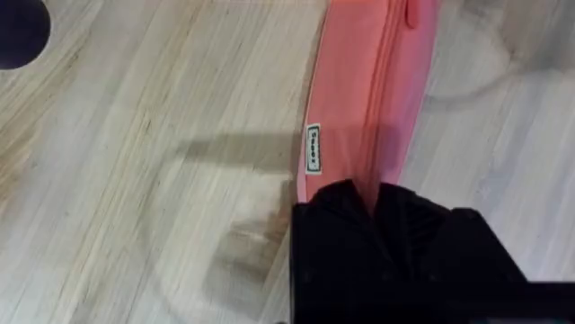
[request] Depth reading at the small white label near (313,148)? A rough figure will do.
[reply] 215 mm
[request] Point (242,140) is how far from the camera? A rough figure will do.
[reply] 283 mm
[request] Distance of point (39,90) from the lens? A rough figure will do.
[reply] 283 mm
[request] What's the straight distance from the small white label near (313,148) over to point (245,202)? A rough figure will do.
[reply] 94 mm
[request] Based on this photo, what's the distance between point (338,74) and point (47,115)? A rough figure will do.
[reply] 252 mm
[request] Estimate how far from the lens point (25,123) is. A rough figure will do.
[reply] 282 mm
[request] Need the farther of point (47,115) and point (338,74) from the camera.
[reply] Point (47,115)
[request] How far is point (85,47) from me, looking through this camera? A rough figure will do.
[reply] 285 mm
